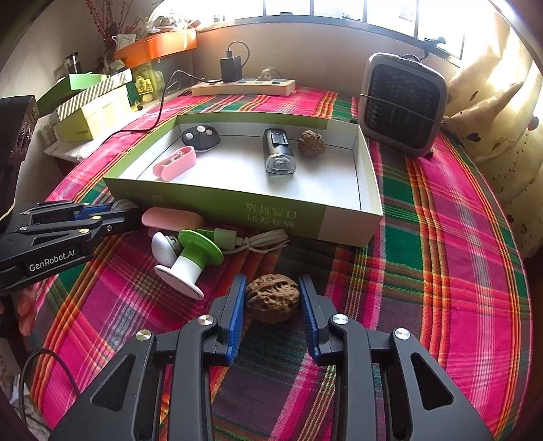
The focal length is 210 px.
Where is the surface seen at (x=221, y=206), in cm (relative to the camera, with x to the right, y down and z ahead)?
(-3.4, -1.5, 14.1)

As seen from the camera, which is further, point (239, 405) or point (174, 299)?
point (174, 299)

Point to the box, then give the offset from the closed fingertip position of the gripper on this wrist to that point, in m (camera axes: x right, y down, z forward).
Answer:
[368, 176], offset (0.081, -0.079, 0.028)

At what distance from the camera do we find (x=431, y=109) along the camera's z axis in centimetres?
16.5

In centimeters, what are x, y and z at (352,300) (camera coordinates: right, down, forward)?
(5.2, 4.6, 12.0)

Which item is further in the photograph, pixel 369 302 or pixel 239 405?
pixel 369 302

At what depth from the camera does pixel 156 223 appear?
0.13 metres

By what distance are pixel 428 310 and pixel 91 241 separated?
22.7cm

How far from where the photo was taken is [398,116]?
20.2 centimetres

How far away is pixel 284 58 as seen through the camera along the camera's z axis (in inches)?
17.35

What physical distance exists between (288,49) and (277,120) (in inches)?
16.28

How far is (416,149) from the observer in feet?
0.70

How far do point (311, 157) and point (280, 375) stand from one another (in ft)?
0.66

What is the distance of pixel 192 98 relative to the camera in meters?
0.41

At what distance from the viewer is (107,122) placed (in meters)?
0.36

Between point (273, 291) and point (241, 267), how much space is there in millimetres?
40

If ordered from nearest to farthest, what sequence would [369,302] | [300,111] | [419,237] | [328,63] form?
[369,302] → [419,237] → [300,111] → [328,63]

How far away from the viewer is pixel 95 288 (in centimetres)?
12.1
